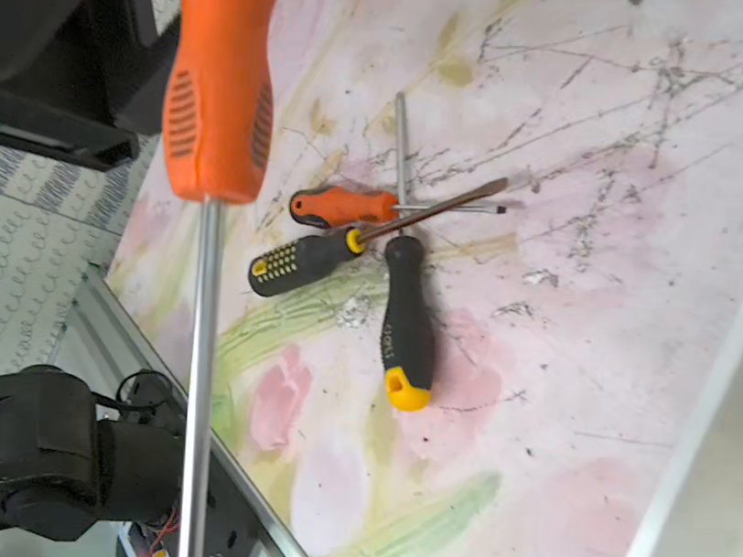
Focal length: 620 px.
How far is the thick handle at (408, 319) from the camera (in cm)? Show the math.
Actual size ~ 8.9 cm
Endpoints: (408, 235), (408, 411)
Size in the image = 411 - 235 = 176 px
Depth = focal length * actual size / size in the image = 620 * 8.9 / 176 = 31.4 cm
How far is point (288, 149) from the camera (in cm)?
46.5
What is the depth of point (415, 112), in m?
0.376
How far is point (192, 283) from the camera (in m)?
0.522
